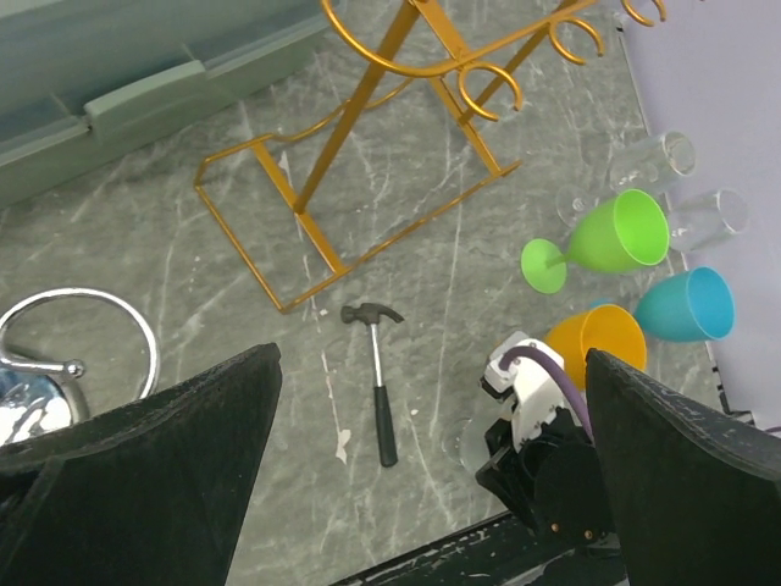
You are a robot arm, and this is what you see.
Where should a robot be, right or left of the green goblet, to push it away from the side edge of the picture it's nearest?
right
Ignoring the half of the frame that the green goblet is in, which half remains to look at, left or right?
left
